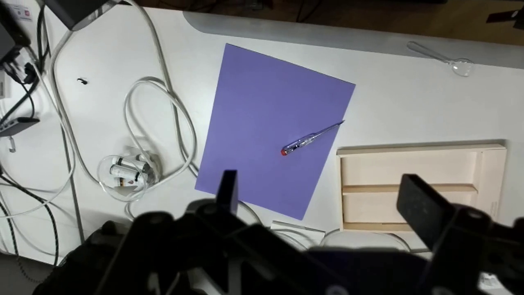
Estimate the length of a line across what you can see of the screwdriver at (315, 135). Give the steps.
Physical size ≈ 14.1 cm
Endpoints: (281, 153), (343, 121)
Size in the image = sqrt((343 - 281)^2 + (153 - 121)^2) = 70 px
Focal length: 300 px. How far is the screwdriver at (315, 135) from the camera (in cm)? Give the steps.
Depth = focal length * physical size / size in the image = 300 * 14.1 / 70 = 60.4 cm
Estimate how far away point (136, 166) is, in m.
0.69
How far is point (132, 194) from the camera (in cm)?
74.1
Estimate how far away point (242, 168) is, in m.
0.67
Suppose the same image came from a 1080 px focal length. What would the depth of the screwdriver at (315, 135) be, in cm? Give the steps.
Depth = focal length * physical size / size in the image = 1080 * 14.1 / 70 = 217.5 cm
